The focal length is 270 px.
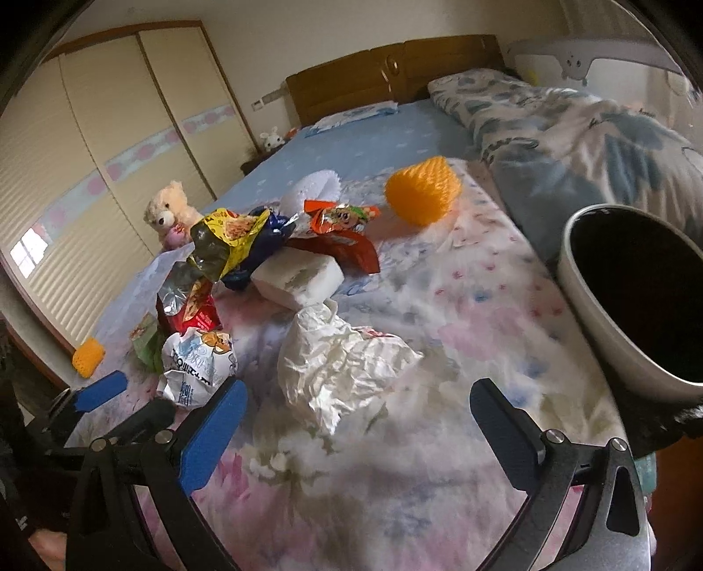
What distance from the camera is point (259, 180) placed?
1079 mm

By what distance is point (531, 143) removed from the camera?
28.2cm

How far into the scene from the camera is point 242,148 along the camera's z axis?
2.089 meters

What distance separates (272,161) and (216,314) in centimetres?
138.7

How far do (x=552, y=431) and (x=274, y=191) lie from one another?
3.110ft

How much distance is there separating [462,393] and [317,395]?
7.6 cm

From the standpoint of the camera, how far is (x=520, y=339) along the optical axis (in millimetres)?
140

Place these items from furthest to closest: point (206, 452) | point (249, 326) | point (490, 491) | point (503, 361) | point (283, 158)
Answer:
point (283, 158) > point (249, 326) > point (503, 361) > point (490, 491) > point (206, 452)

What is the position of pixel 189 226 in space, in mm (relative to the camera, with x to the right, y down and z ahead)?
(-425, -189, 571)

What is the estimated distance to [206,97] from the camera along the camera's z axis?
1.562 meters

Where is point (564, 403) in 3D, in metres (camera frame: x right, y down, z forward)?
(0.108, 0.053, 0.103)

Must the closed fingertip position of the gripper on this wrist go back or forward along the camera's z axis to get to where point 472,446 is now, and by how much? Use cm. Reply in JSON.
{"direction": "back", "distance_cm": 1.9}

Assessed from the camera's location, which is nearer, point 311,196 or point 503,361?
point 503,361

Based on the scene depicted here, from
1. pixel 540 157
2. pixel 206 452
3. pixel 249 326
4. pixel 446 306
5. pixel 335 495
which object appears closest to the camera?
pixel 206 452

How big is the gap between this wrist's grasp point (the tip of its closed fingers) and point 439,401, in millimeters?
46

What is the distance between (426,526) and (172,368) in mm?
196

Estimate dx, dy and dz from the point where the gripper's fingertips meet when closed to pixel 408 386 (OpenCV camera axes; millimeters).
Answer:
(28, 12, 17)

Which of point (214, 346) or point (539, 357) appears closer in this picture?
point (539, 357)

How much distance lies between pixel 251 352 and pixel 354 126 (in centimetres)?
161.1

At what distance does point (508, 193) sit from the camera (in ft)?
0.951

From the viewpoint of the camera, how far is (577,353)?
0.117 meters

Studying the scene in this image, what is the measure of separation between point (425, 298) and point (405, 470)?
4.62 inches

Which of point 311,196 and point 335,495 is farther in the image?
point 311,196

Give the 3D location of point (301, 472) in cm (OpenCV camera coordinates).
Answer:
(-3.1, 9.4, 12.5)

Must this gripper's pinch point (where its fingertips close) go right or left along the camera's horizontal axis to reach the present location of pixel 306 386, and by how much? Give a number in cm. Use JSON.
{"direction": "left", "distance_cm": 2.5}

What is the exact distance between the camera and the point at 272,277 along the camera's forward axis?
0.739 feet

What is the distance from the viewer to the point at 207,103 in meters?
1.586
